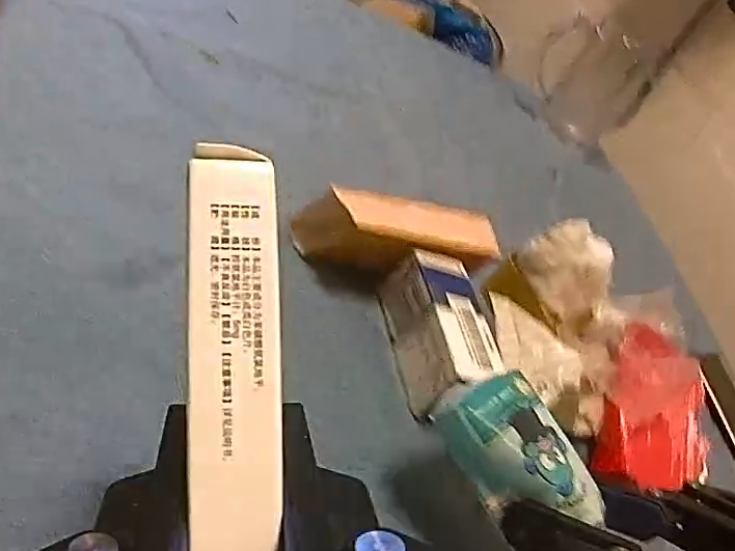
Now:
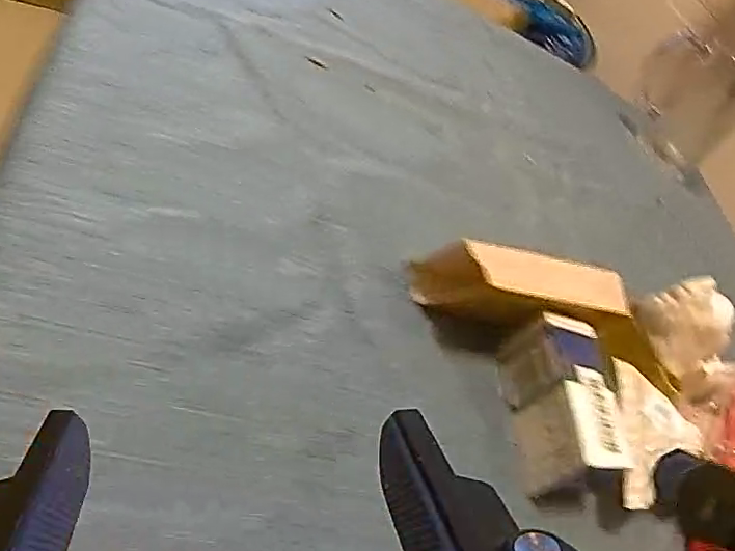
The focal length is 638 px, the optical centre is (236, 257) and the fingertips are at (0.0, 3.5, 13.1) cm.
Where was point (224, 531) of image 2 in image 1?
[113, 458]
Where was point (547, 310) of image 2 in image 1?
[417, 248]
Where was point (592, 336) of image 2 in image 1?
[465, 274]
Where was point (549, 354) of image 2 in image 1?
[420, 286]
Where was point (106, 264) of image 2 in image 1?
[17, 220]
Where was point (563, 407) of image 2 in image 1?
[435, 331]
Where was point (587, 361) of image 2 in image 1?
[458, 291]
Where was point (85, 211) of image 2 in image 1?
out of view
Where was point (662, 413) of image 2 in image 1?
[542, 341]
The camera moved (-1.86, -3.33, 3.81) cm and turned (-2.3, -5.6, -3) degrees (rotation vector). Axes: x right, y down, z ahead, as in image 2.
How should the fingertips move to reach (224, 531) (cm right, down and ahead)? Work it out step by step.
Same point in image 1: (113, 458)
Lens distortion: too large to triangulate
Depth ~ 17.8 cm
Right of the camera ~ -0.4 cm
Down from the camera ~ 8.2 cm
From the fingertips = (right, down, depth) - fingertips = (-0.4, 8.2, 17.8) - (0.0, 3.5, 13.1) = (-0.4, 4.7, 4.7) cm
Would the fingertips close on that exact spot? no
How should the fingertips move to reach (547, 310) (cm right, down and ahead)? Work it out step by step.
Same point in image 1: (417, 248)
Lens distortion: significant, but it mostly cancels in the depth
Corrected for the turn = (417, 248) rotated by (2.3, 5.6, 3) degrees = (488, 233)
Disparity in y = 233 - 310 = -77 px
Pixels from centre = 233 - 257 = -24 px
Depth = (focal length * move down - pixels from centre * move ahead) / disparity = (638 * (-3.33) - (-24) * 3.81) / (-77) = (-2124.54 - (-91.44)) / (-77) = -2033.1 / (-77) = 26.4 cm
Right of the camera ~ 14.1 cm
Down from the camera ~ 2.4 cm
From the fingertips = (right, down, depth) - fingertips = (14.1, 2.4, 26.4) - (0.0, 3.5, 13.1) = (14.1, -1.1, 13.3) cm
Would the fingertips close on that exact spot? no
